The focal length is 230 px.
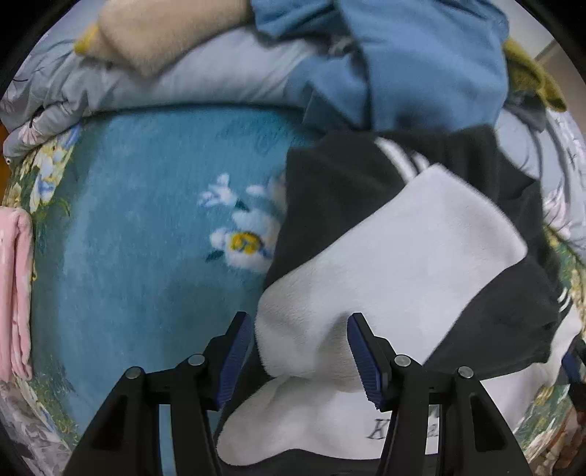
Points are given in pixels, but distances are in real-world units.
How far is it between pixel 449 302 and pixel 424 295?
25 millimetres

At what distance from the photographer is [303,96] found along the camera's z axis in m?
0.171

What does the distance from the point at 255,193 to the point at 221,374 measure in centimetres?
14.1

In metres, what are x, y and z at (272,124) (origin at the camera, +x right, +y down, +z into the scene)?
(-0.020, -0.118, 0.181)

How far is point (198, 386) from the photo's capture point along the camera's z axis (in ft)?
0.205

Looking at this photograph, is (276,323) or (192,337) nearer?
(276,323)

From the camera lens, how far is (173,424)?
0.140ft

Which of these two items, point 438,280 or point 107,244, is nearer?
point 438,280

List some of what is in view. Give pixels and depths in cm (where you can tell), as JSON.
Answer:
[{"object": "black-and-white fleece sweatshirt", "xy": [421, 256], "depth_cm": 12.0}, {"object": "teal floral bed blanket", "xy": [154, 227], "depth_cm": 17.2}, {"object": "blue garment", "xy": [431, 69]}, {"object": "folded pink garment", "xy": [14, 293]}, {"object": "grey floral duvet", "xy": [190, 84], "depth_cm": 16.5}]

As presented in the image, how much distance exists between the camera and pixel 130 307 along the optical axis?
165 mm

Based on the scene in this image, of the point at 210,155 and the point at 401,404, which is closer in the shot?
the point at 401,404

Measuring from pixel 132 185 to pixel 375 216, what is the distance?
8.74 inches

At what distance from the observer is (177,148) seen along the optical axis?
179mm

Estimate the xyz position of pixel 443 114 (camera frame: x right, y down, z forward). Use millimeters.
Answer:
(121, -113, 127)

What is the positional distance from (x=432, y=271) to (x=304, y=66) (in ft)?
0.635

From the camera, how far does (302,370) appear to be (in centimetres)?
11.4

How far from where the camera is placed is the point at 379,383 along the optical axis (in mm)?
66

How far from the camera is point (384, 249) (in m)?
0.119
